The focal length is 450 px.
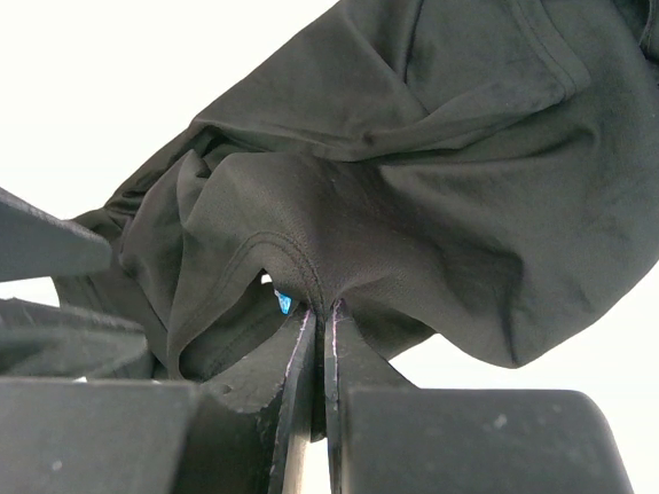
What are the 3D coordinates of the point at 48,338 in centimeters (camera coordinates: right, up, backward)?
(-9.3, -3.1, -15.0)

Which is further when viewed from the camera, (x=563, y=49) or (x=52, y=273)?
(x=563, y=49)

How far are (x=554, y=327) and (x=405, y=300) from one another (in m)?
0.09

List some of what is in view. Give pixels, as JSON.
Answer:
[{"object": "blue label", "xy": [282, 304]}]

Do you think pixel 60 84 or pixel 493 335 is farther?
pixel 60 84

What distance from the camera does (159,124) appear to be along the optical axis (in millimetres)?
338

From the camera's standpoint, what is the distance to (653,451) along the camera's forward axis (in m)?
0.24

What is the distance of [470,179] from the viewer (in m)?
0.28

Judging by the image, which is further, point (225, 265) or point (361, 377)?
point (225, 265)

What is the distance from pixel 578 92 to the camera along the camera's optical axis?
0.895 ft

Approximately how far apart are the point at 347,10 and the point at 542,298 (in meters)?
0.22

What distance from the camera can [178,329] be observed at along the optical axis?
244mm

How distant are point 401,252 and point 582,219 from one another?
0.12 meters

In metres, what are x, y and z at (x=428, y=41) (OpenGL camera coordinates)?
(0.065, 0.135, -0.295)

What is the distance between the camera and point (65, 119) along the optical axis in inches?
13.90

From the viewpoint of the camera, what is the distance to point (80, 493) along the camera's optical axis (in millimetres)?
29

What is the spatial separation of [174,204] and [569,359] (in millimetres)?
249

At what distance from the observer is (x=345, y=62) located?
29.7 cm
